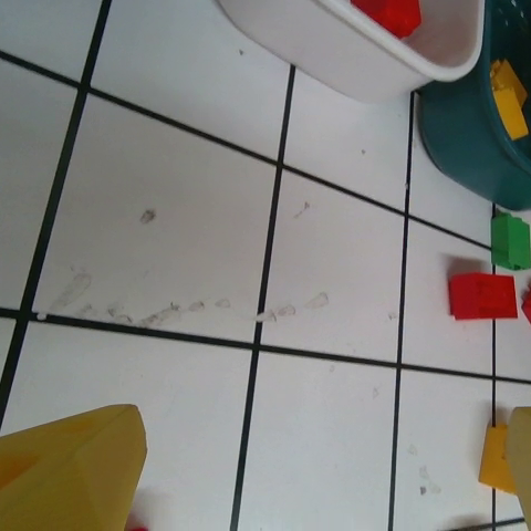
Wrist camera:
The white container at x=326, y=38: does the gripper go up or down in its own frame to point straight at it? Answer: up
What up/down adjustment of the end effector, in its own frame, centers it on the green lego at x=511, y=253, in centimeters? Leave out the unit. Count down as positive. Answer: 6.8
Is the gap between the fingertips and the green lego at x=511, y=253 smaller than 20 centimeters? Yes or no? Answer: No
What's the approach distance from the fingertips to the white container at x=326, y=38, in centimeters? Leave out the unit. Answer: 18.2
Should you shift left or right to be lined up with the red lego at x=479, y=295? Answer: right
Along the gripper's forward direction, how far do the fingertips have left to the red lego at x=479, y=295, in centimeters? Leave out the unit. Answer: 18.6
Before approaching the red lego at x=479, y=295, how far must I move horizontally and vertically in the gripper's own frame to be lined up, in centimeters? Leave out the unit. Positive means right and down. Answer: 10.5, 7.5
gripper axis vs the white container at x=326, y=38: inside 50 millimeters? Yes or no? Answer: No
